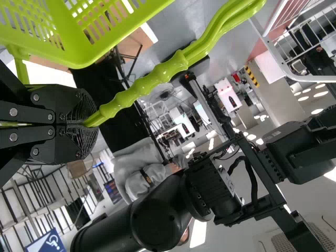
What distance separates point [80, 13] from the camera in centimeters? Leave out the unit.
29.3
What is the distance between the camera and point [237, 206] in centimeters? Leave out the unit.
28.7
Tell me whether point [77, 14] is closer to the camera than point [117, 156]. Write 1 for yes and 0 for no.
1
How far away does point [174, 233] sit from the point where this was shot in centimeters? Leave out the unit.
26.0
